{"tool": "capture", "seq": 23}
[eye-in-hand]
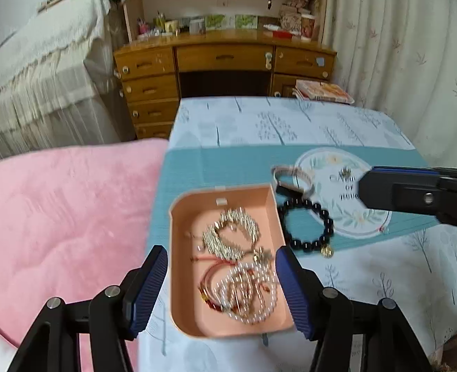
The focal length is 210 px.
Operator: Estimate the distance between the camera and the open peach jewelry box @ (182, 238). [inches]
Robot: Estimated at 10.6 inches.
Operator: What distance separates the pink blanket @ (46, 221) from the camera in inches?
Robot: I'd say 16.7 inches.
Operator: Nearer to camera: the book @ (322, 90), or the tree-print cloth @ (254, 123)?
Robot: The tree-print cloth, by the look of it.
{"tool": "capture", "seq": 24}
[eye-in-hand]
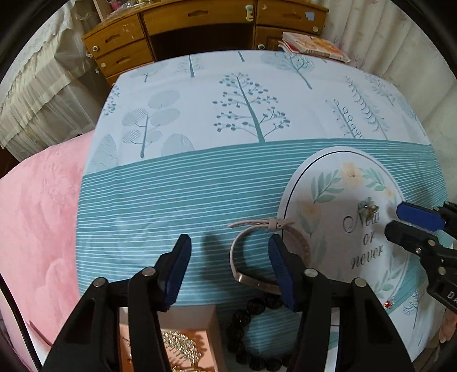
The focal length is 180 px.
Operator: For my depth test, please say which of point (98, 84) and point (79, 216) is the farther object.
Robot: Point (98, 84), by depth.
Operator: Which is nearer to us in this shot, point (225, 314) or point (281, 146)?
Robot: The nearer one is point (225, 314).
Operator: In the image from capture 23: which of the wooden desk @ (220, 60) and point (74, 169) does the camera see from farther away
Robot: That would be the wooden desk @ (220, 60).
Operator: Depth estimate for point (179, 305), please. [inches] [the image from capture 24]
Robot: Somewhere near 5.0 inches.
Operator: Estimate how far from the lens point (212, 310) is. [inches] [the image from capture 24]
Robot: Approximately 4.5 inches.
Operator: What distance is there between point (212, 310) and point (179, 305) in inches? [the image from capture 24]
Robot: That's roughly 1.3 inches.
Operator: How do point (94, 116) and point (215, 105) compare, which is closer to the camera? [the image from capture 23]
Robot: Point (215, 105) is nearer the lens.
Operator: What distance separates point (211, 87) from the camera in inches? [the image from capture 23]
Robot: It's roughly 44.7 inches from the lens.
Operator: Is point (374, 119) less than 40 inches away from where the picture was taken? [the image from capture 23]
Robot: yes
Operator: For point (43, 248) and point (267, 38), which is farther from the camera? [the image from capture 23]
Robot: Point (267, 38) is farther.
